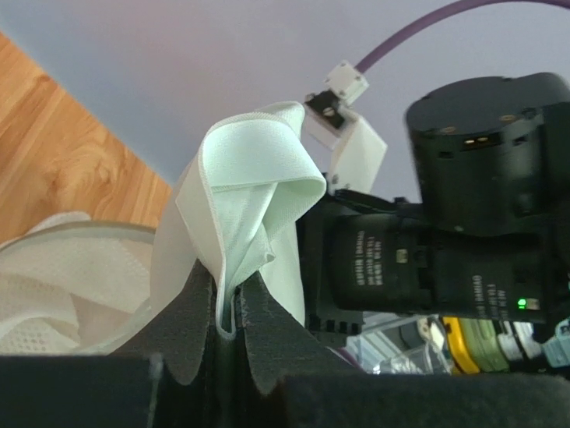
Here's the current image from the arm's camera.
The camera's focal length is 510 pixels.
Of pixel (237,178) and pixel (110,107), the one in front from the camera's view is pixel (237,178).
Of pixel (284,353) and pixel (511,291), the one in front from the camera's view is pixel (284,353).
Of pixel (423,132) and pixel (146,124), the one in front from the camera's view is pixel (423,132).
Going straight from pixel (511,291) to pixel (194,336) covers 199mm.
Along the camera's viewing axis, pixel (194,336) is 86mm out.
